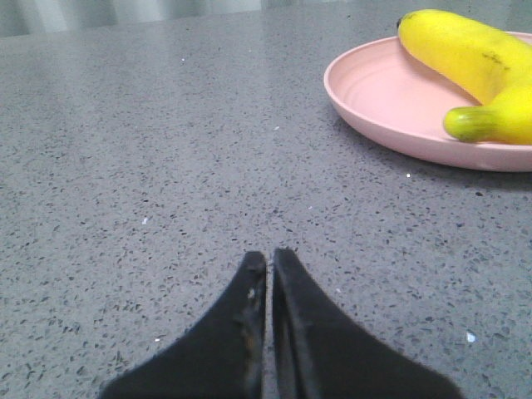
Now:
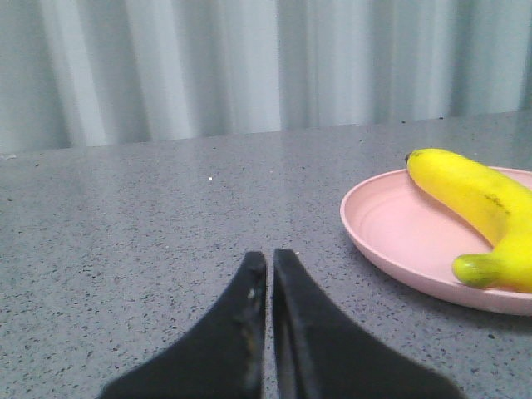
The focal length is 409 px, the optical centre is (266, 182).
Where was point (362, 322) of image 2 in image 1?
[345, 187]
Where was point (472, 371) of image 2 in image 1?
[457, 225]
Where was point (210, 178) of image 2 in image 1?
[183, 59]
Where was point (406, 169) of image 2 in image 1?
[397, 36]
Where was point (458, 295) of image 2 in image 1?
[447, 154]
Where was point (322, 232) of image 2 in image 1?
[304, 106]
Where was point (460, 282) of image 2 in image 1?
[450, 137]
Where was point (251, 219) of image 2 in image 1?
[228, 97]
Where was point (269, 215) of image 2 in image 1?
[248, 93]
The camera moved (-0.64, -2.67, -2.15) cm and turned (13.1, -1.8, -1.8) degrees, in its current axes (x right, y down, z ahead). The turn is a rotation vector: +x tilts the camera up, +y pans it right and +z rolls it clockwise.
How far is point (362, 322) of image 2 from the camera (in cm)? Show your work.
In image 1: (345, 187)
Lens distortion: small
With the camera's turn undone = (345, 187) rotated by (-13.1, 1.8, 1.8) degrees = (359, 286)
Disparity in y = 286 - 322 = -36 px
Pixels from centre = 286 - 182 = 104 px
Depth = (focal length * move down - pixels from centre * move ahead) / disparity = (409 * (-2.67) - 104 * (-2.15)) / (-36) = (-1092.03 - (-223.6)) / (-36) = -868.43 / (-36) = 24.1 cm
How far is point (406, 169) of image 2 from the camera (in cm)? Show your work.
In image 1: (397, 36)
Lens distortion: small
With the camera's turn undone = (397, 36) rotated by (-13.1, 1.8, 1.8) degrees = (407, 138)
Disparity in y = 138 - 169 = -31 px
Pixels from centre = 138 - 182 = -44 px
Depth = (focal length * move down - pixels from centre * move ahead) / disparity = (409 * (-2.67) - (-44) * (-2.15)) / (-31) = (-1092.03 - 94.6) / (-31) = -1186.63 / (-31) = 38.3 cm
